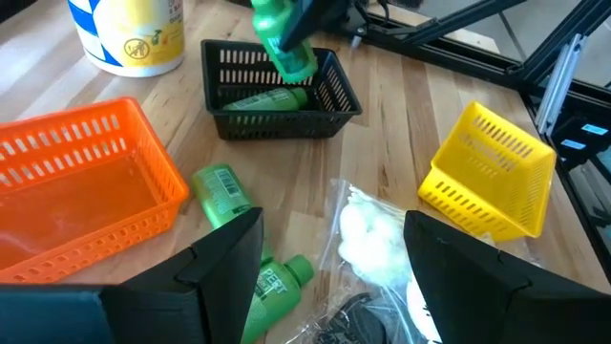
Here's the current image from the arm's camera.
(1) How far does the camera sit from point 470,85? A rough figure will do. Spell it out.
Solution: Fifty-three centimetres.
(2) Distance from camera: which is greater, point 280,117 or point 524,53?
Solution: Point 524,53.
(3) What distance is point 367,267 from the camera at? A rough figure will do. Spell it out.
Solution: Twenty-seven centimetres.
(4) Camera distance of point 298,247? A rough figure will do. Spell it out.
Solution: Twenty-eight centimetres.
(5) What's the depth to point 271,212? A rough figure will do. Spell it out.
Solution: Twenty-nine centimetres.
